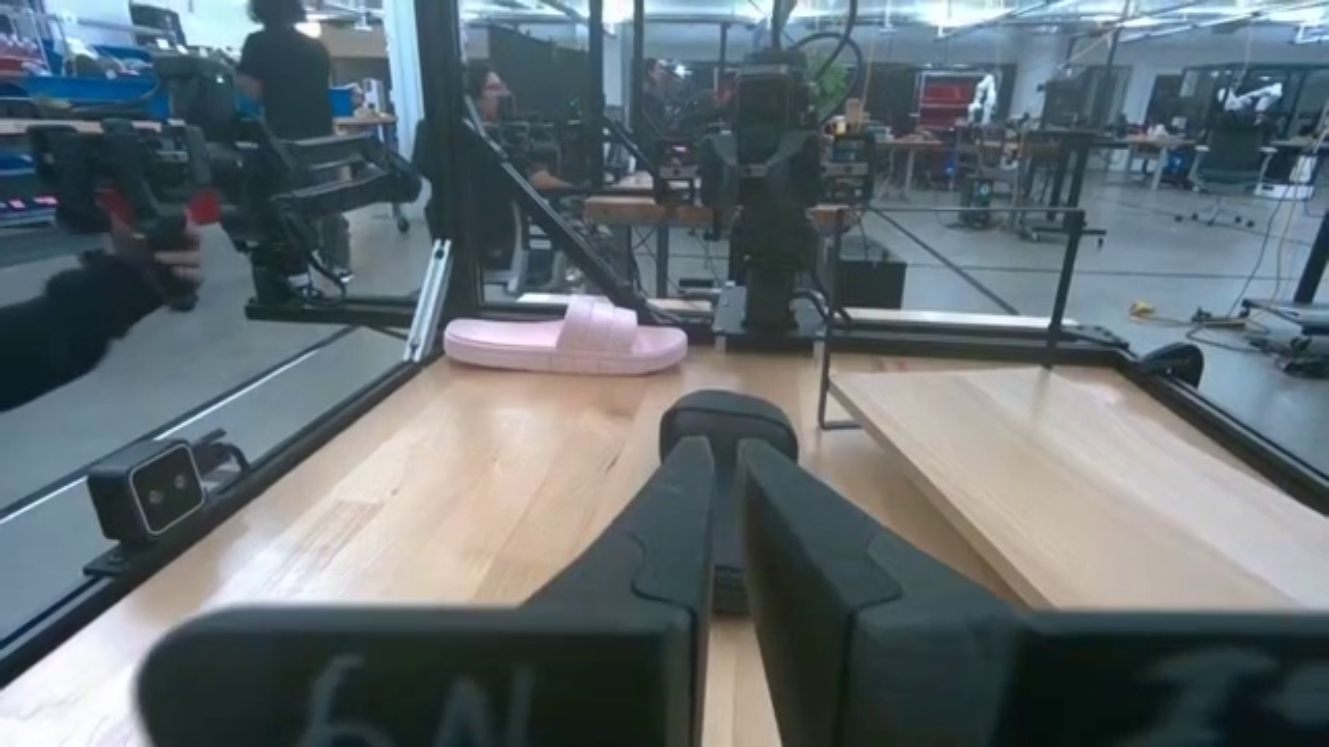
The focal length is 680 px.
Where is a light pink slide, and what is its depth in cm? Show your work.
Location: (592, 343)
Endpoints: (447, 329), (686, 340)
Apparent size = √((686 − 447)² + (340 − 329)²) = 239 px
True size ≈ 24.8 cm
Distance = focal length × true size / apparent size = 680 × 24.8 / 239 = 70.6 cm
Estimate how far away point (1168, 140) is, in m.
4.118
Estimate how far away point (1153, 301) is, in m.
3.543
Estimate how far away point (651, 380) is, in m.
0.661
